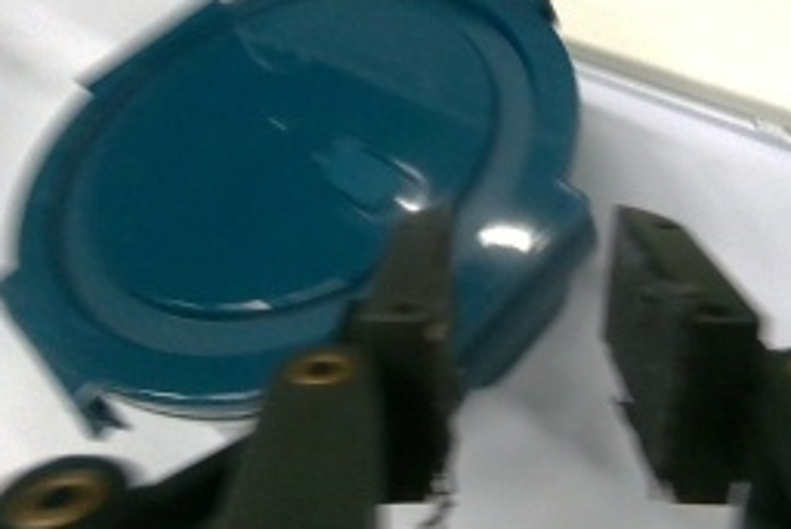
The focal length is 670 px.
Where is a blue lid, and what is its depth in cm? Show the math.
Position in the image: (353, 97)
Edges: (24, 224), (569, 155)
Size in pixels = √((569 - 24)² + (224 - 155)²) = 549 px
Physical size ≈ 13.5 cm
Distance from the camera = focal length × physical size / size in pixels = 670 × 13.5 / 549 = 16.5 cm
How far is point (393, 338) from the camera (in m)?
0.075
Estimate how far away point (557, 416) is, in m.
0.183
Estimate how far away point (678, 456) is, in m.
0.080
